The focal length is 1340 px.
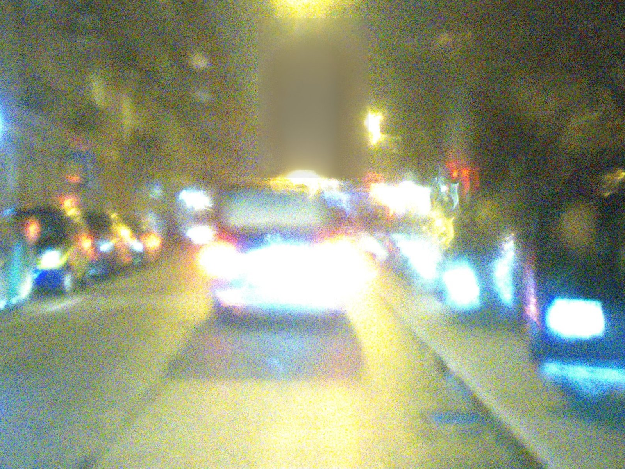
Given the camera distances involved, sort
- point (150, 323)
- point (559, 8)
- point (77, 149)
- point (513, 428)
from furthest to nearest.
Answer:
1. point (77, 149)
2. point (559, 8)
3. point (150, 323)
4. point (513, 428)

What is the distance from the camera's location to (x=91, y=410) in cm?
1083

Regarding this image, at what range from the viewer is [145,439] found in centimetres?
925

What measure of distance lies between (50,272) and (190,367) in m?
11.4

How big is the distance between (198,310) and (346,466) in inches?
377

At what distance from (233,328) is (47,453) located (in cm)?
894

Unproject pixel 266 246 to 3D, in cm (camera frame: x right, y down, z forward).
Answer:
(-61, 16, 1768)

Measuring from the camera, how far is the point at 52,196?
41854 mm

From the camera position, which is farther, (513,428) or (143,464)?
(513,428)

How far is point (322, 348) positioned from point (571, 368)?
19.0 feet

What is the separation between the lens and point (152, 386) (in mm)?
12392

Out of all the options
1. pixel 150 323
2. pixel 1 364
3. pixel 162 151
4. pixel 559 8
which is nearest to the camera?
pixel 1 364

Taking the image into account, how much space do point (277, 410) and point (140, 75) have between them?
51.6 meters

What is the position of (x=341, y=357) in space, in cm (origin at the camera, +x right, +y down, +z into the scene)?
(33, 135, 1484)

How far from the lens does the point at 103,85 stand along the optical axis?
5260 centimetres

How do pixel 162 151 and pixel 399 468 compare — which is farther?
pixel 162 151

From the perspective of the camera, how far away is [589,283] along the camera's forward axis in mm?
9758

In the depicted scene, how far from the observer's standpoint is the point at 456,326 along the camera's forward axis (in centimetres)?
1836

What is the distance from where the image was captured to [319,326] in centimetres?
1801

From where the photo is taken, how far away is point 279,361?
14137mm

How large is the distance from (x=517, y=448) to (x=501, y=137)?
52222 millimetres

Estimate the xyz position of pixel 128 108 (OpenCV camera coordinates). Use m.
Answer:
(-8.21, -5.57, 59.55)

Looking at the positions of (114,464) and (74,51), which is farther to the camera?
(74,51)
